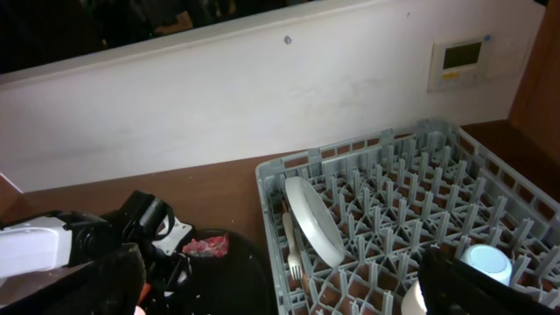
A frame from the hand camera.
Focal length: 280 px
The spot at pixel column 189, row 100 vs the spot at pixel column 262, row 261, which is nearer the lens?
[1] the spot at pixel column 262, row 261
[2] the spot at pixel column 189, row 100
1
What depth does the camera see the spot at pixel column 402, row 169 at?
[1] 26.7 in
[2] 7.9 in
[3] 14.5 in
1
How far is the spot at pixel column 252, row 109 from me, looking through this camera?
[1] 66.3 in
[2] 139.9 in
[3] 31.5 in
3
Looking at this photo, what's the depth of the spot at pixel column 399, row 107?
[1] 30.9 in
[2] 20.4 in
1
